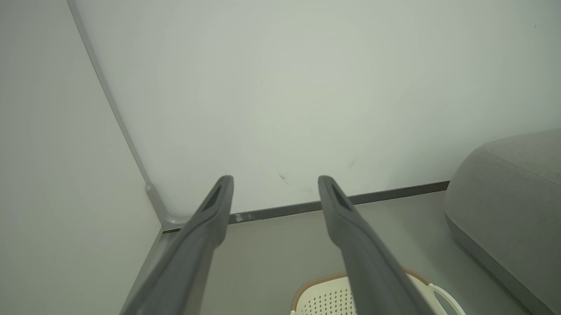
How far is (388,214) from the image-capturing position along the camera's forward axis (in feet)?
2.892

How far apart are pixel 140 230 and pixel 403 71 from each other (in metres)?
1.069

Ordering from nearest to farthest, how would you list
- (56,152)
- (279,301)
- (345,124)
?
(56,152) < (279,301) < (345,124)

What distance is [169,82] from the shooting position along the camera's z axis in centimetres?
69.7

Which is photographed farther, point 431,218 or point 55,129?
point 431,218

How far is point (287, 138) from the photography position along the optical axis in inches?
31.63

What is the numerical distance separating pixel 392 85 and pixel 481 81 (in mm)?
347

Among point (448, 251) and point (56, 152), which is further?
point (448, 251)

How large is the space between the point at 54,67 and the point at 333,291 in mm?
902

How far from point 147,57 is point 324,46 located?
1.844 ft

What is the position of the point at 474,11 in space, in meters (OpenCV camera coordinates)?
(0.625, -0.500, 0.636)

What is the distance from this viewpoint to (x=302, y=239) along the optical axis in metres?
0.821

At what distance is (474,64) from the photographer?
714 mm

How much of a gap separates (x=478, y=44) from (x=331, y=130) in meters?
0.573

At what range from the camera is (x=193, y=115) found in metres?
0.747

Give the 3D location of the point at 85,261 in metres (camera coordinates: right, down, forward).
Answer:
(-0.478, 0.234, 0.500)

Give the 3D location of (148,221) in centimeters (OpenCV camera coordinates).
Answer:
(-49.4, 20.7, 79.1)

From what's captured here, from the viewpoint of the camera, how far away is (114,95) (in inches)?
27.68

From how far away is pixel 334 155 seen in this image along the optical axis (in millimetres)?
847

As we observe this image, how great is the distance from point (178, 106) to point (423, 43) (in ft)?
2.780

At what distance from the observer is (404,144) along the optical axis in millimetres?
843

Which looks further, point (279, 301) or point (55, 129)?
point (279, 301)

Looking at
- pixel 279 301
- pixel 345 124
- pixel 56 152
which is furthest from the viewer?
pixel 345 124
